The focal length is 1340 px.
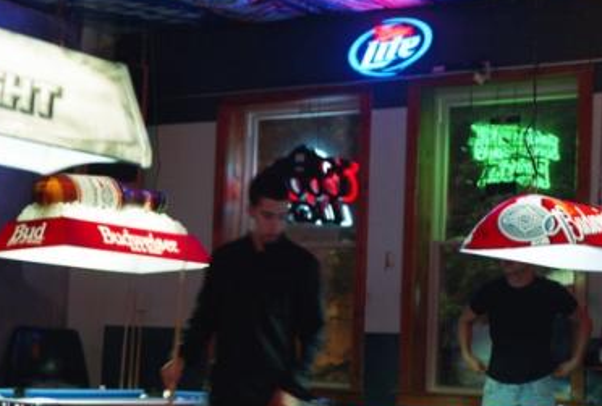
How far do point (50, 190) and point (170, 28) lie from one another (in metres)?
5.07

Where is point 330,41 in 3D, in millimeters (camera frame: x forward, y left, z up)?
(9357, -208, 1118)

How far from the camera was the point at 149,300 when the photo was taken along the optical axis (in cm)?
985

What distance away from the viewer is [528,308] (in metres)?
7.00

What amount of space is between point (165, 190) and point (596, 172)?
129 inches

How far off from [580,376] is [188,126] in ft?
11.6

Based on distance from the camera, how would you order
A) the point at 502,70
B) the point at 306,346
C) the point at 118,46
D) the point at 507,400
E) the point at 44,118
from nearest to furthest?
the point at 44,118, the point at 306,346, the point at 507,400, the point at 502,70, the point at 118,46

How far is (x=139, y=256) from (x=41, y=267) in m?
4.86

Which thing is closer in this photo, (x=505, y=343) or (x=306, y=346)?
(x=306, y=346)

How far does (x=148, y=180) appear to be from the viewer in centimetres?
994

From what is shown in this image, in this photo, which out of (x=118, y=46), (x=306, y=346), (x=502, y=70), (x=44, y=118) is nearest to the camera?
(x=44, y=118)

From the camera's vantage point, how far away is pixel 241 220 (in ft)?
31.6

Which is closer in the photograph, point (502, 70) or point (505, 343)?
point (505, 343)

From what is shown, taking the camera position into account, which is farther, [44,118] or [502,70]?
[502,70]

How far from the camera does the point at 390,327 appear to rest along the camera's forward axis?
28.9 feet

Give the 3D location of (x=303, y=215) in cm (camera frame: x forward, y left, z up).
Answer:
(838, -2, -8)

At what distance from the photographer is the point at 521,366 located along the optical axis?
6.96 metres

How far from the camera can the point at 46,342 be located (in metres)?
9.49

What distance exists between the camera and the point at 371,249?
8970mm

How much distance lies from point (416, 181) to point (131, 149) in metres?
4.38

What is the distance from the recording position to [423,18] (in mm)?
9020

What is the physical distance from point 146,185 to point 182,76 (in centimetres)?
84

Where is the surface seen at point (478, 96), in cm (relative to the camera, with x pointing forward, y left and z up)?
(885, -117, 70)
